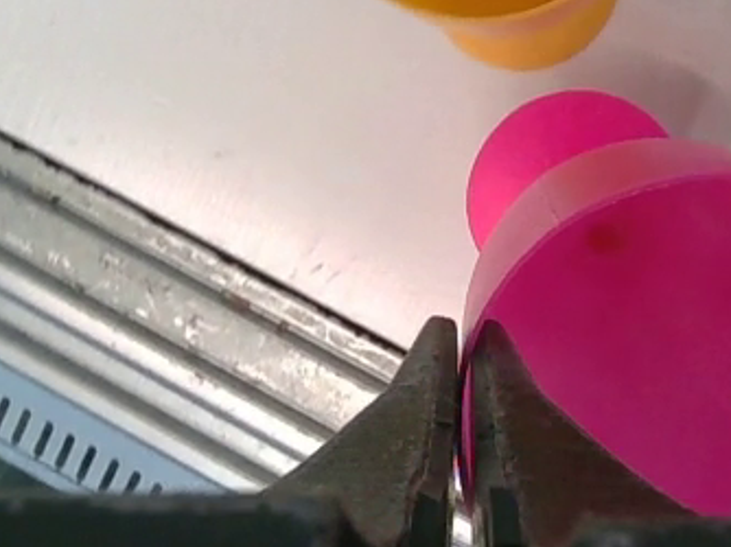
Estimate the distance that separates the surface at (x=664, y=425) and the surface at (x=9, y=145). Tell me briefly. Around 31.0 centimetres.
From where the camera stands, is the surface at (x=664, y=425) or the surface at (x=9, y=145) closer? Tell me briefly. The surface at (x=664, y=425).
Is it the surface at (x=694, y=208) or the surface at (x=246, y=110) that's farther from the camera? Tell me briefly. It would be the surface at (x=246, y=110).
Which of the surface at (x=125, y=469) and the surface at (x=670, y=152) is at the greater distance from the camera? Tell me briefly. That would be the surface at (x=125, y=469).
